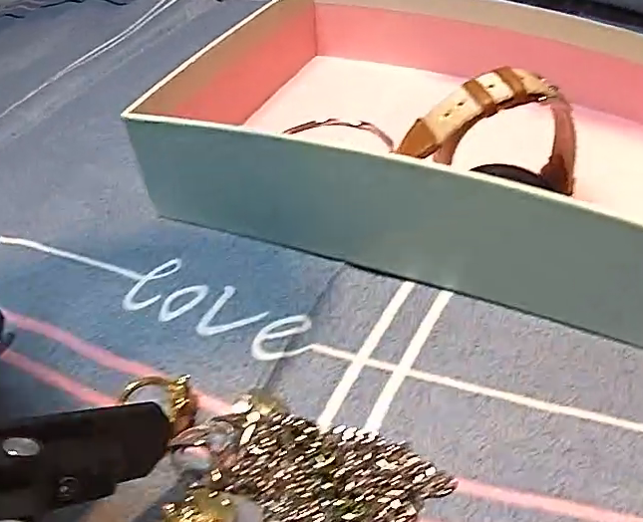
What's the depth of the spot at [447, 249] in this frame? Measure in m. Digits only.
0.189

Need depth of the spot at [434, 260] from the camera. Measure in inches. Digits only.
7.7

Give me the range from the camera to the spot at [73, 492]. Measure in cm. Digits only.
10.6

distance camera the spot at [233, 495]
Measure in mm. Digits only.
153

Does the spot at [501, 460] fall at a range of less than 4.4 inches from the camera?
No.

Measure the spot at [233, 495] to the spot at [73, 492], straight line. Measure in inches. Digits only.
2.2

